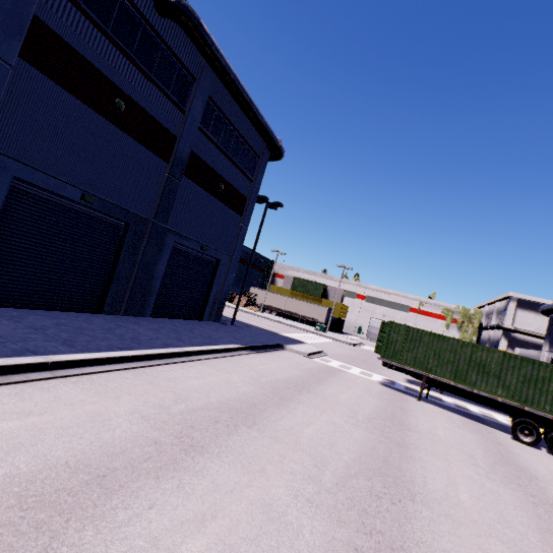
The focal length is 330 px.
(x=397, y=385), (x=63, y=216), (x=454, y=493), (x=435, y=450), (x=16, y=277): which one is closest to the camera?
(x=454, y=493)

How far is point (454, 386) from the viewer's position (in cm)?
1581

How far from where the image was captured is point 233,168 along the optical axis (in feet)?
71.8

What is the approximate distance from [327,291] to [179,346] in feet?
168

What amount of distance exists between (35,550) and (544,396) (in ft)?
57.3

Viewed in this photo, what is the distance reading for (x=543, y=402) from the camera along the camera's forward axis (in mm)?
13458

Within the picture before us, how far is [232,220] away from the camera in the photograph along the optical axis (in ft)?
76.1

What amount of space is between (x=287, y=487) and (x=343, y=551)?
143 cm

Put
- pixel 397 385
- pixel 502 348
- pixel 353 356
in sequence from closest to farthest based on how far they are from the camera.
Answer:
pixel 397 385, pixel 353 356, pixel 502 348

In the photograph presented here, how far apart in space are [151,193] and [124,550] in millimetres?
15226

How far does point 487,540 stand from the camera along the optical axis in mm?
5607

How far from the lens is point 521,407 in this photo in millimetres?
13775

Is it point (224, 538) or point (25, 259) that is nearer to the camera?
point (224, 538)

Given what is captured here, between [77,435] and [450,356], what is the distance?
628 inches

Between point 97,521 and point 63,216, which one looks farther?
point 63,216

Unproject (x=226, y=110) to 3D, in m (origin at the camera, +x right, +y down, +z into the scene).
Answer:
(-2.98, -10.07, 19.88)

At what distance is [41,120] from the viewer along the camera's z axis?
11.6 meters

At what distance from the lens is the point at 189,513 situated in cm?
450

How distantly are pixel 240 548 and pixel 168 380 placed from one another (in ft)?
20.0

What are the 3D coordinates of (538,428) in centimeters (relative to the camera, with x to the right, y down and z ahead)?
(1107, 641, 1312)

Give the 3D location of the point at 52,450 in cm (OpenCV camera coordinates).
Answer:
(-336, 263, 513)

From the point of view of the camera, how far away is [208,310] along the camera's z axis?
23.2 meters

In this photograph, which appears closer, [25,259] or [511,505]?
[511,505]
